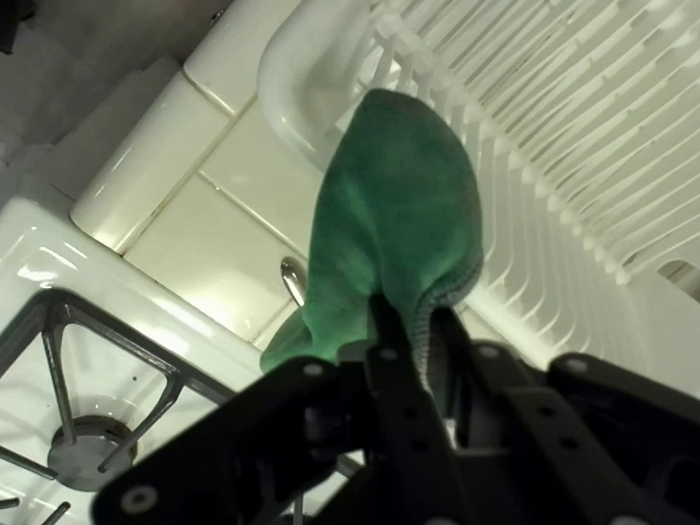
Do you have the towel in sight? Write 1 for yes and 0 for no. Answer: 1
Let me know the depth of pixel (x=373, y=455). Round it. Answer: approx. 4 inches
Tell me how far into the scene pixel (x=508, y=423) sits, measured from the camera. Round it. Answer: approx. 4 inches
